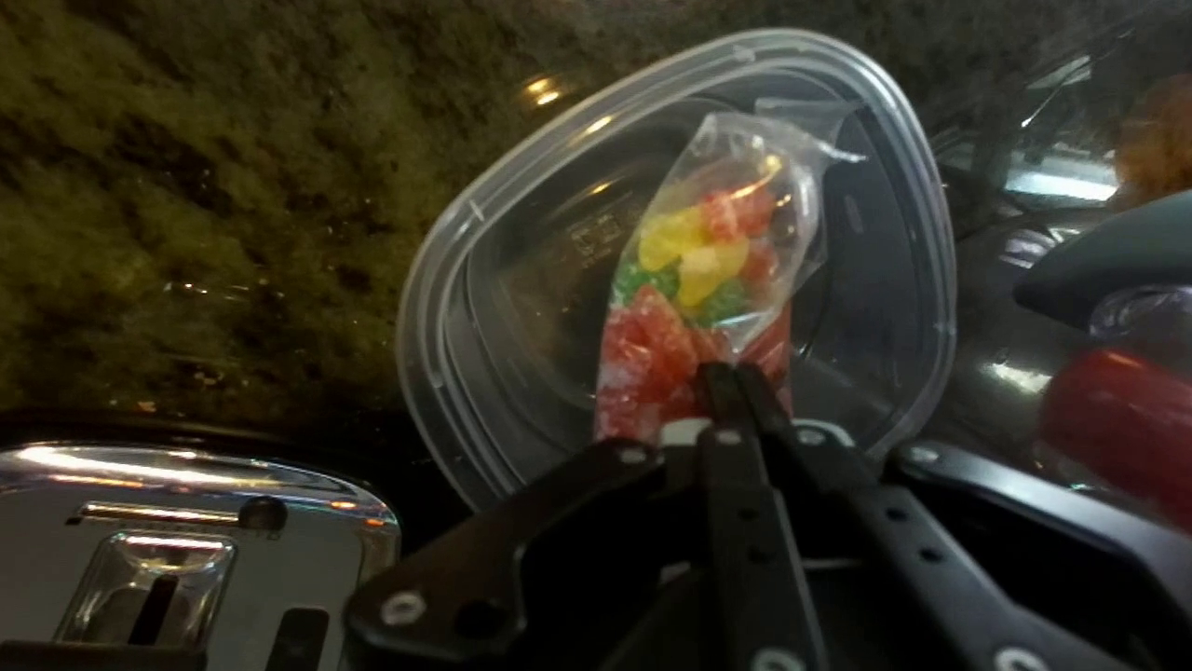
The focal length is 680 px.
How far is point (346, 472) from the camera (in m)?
0.24
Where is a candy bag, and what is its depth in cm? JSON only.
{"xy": [710, 276], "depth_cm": 16.5}
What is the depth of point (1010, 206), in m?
0.32
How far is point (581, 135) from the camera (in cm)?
16.9
